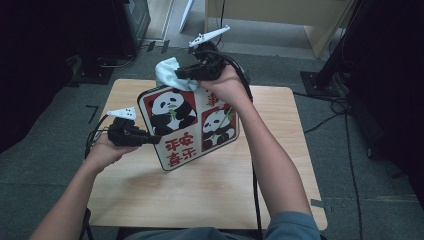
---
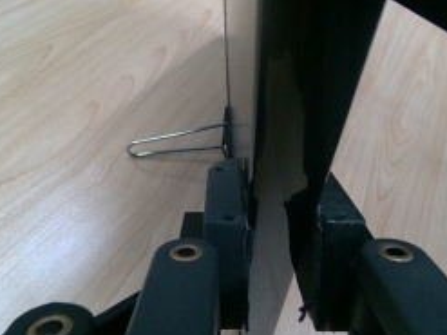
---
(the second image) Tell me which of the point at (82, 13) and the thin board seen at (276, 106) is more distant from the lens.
the point at (82, 13)

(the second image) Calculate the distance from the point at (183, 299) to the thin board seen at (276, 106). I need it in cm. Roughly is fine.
3cm

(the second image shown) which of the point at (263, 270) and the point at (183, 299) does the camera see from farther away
the point at (263, 270)

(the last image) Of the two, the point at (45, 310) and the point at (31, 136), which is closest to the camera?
the point at (45, 310)

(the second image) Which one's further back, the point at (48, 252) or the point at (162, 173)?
the point at (162, 173)

